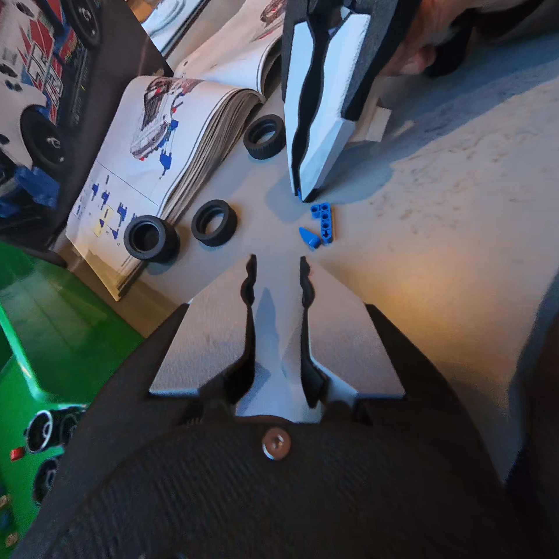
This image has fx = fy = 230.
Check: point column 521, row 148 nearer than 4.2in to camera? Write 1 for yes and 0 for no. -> 0
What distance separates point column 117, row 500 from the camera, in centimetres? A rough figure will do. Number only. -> 4
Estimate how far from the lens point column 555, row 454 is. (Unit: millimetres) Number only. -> 93
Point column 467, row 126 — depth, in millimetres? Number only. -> 163
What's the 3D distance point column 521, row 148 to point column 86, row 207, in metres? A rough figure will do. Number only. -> 0.44
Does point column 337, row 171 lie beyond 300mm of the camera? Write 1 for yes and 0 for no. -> 0
